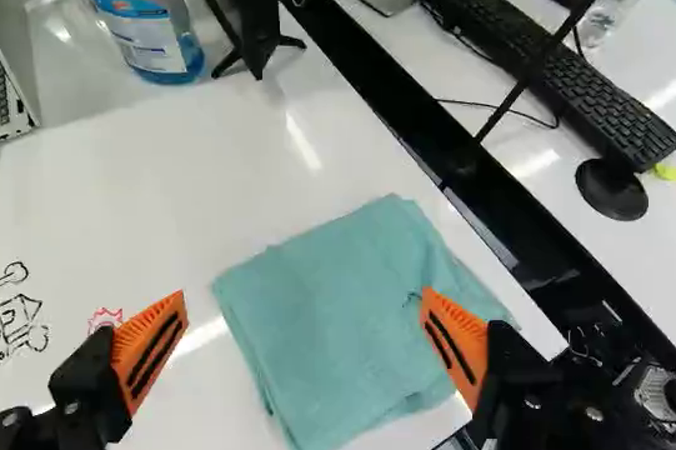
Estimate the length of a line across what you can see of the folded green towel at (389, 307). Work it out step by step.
Actual size ≈ 25.0 cm
Endpoints: (252, 372), (470, 269)
Apparent size = sqrt((470 - 252)^2 + (372 - 269)^2) = 241 px
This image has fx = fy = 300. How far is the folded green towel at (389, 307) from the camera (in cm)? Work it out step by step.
Depth = focal length * actual size / apparent size = 300 * 25.0 / 241 = 31.1 cm
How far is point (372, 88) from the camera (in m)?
0.465
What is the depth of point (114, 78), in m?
0.447
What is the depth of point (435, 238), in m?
0.330
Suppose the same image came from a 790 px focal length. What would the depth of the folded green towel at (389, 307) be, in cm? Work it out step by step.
Depth = focal length * actual size / apparent size = 790 * 25.0 / 241 = 82.0 cm
